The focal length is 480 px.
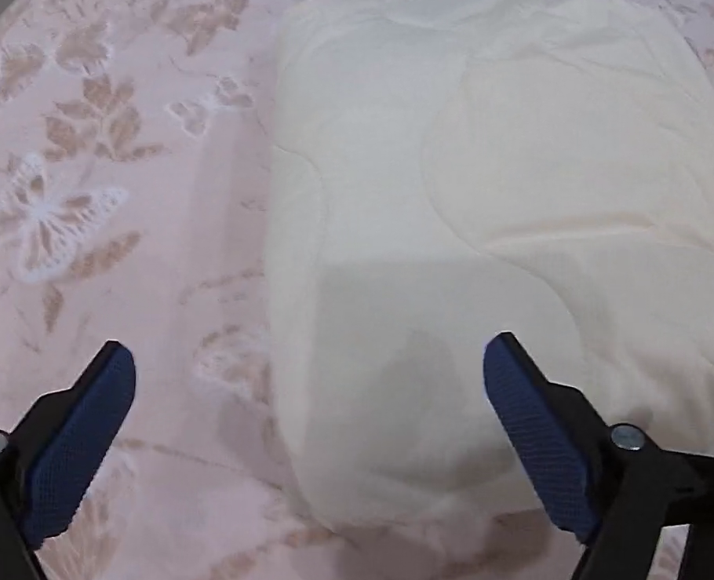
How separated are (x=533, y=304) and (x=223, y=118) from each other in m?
0.271

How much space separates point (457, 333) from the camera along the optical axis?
15.1 centimetres

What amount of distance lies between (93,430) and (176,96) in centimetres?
32.3

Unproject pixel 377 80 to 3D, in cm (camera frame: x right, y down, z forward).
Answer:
(1.0, -9.1, 19.9)

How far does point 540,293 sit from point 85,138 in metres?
0.333

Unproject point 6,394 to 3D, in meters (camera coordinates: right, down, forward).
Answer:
(-0.194, 0.069, 0.219)

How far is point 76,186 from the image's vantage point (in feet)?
0.960

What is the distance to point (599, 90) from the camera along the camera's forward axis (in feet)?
0.606

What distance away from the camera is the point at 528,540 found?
0.674ft

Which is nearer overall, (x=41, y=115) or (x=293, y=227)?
(x=293, y=227)

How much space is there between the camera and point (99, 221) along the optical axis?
28.0 centimetres

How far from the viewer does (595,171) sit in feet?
0.544

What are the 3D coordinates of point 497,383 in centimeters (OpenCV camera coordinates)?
(3.4, 2.4, 11.5)

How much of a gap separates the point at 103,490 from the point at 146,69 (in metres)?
0.334

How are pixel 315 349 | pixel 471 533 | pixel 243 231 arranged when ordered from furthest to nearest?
pixel 243 231 > pixel 471 533 > pixel 315 349

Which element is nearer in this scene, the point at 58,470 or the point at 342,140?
the point at 58,470

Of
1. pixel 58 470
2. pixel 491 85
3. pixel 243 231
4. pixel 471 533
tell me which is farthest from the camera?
pixel 243 231

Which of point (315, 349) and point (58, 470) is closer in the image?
point (58, 470)

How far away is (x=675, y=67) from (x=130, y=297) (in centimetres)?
33.5

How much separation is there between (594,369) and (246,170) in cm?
24.7

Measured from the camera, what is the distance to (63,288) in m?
0.256

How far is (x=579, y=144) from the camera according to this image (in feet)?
0.560

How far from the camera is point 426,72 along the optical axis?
194 millimetres
